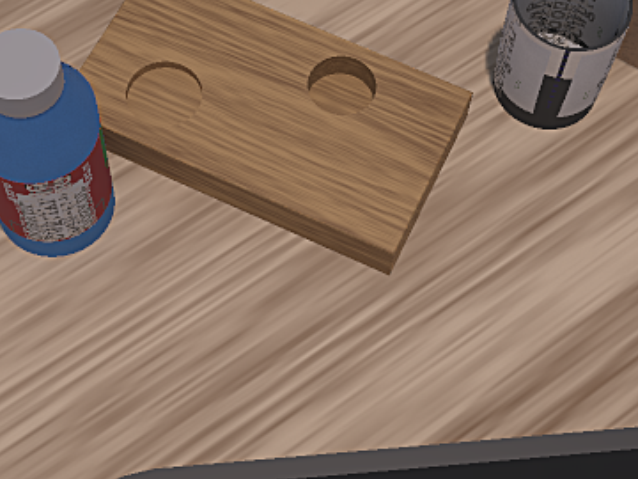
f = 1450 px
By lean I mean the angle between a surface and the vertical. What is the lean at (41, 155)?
28 degrees
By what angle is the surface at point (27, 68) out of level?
0 degrees
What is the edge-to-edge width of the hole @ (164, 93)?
33 mm
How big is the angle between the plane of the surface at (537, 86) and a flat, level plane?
89 degrees
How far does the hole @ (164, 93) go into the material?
5 mm
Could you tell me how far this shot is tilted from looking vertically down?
25 degrees
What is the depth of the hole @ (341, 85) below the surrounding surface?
15 mm
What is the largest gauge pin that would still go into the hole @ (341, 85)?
30 mm
